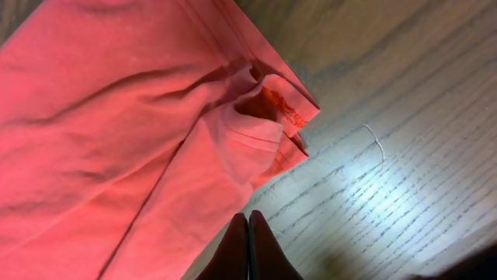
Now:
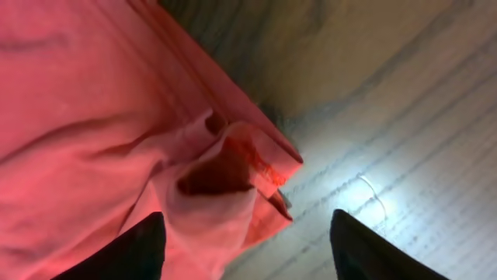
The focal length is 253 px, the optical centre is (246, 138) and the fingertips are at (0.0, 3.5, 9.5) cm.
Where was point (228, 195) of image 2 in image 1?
[266, 120]
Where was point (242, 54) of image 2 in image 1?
[278, 22]
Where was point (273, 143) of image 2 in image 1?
[297, 92]
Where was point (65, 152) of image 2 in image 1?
[134, 94]
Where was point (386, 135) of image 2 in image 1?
[387, 91]
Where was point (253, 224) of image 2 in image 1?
[277, 158]
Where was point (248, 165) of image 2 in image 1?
[277, 110]
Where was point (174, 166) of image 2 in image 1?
[221, 105]
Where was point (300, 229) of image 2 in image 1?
[314, 167]
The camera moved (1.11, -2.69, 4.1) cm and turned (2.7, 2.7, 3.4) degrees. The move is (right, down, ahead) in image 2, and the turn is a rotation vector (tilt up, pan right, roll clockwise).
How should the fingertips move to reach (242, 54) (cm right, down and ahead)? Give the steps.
Match in image 1: (278, 22)
Lens distortion: small
Corrected for the turn = (278, 22) rotated by (-2.7, -2.7, -3.4) degrees = (259, 35)
Shift in y = 35 - 54 = -19 px
Pixels from centre = 35 - 138 = -103 px
Depth = (focal length * move down - pixels from centre * move ahead) / shift = (253 * (-2.69) - (-103) * 4.1) / (-19) = (-680.57 - (-422.3)) / (-19) = -258.27 / (-19) = 13.6 cm
Right of the camera = (x - centre x) * depth / focal length = (242 - 246) * 13.6 / 253 = -0.2 cm
Down from the camera = (y - centre y) * depth / focal length = (54 - 138) * 13.6 / 253 = -4.5 cm
From the fingertips = (right, down, depth) - fingertips = (-0.2, -4.5, 13.6) - (0.0, 3.5, 9.5) = (-0.2, -8.0, 4.1) cm
Is that point where the fingertips would close? no
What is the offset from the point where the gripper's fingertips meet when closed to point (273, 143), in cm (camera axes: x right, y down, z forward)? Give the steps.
Match in image 1: (297, 92)
Lens distortion: small
Corrected for the turn = (297, 92) rotated by (-2.7, -2.7, -3.4) degrees = (282, 102)
Shift in y = 102 - 143 = -41 px
Pixels from centre = 102 - 138 = -36 px
Depth = (focal length * move down - pixels from centre * move ahead) / shift = (253 * (-2.69) - (-36) * 4.1) / (-41) = (-680.57 - (-147.6)) / (-41) = -532.97 / (-41) = 13.0 cm
Right of the camera = (x - centre x) * depth / focal length = (273 - 246) * 13.0 / 253 = 1.4 cm
Down from the camera = (y - centre y) * depth / focal length = (143 - 138) * 13.0 / 253 = 0.3 cm
From the fingertips = (right, down, depth) - fingertips = (1.4, 0.3, 13.0) - (0.0, 3.5, 9.5) = (1.4, -3.2, 3.5) cm
Is that point where the fingertips would close? no
